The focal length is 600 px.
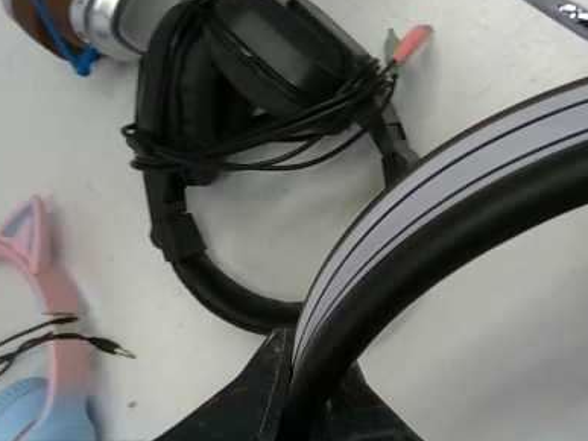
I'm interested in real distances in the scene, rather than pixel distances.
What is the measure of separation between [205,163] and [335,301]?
219 millimetres

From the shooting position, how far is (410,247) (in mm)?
80

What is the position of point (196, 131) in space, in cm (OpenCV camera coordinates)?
(-4.8, -4.4, 30.8)

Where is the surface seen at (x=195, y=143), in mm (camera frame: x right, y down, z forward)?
(-50, -38, 311)

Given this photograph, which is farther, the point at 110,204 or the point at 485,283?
the point at 110,204

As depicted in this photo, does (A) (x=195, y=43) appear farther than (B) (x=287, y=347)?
Yes

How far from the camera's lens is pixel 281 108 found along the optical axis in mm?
288

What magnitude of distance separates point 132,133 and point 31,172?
165mm

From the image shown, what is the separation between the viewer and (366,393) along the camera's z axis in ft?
0.329

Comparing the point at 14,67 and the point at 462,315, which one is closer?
the point at 462,315

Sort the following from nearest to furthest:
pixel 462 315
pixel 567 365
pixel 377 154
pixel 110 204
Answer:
pixel 567 365 < pixel 462 315 < pixel 377 154 < pixel 110 204

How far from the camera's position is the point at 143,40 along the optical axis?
0.363 meters

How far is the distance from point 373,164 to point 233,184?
91 mm

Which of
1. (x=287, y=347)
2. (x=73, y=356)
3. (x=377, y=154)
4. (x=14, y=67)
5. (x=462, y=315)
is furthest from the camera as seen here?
(x=14, y=67)

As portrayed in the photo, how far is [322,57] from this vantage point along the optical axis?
286 millimetres

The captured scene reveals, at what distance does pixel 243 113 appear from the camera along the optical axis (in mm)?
320

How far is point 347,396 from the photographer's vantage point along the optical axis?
3.87 inches

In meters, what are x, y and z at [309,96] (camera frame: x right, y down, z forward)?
(0.008, -0.057, 0.285)

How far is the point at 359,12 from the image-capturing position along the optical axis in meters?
0.344

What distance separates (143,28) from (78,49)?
39 mm

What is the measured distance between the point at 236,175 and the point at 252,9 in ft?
0.367

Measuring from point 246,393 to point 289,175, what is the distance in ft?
0.873

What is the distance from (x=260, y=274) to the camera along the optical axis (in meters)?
0.368
